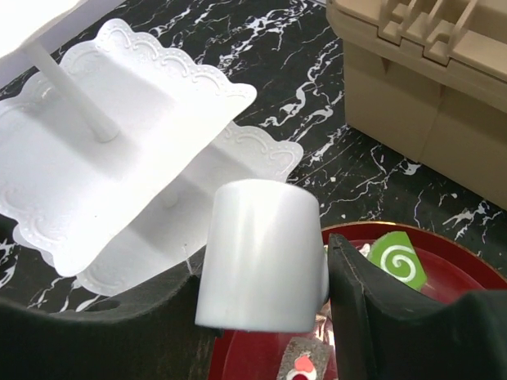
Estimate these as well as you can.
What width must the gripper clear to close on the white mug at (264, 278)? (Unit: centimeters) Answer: 3.8 cm
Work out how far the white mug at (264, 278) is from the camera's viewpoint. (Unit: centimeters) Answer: 9.7 cm
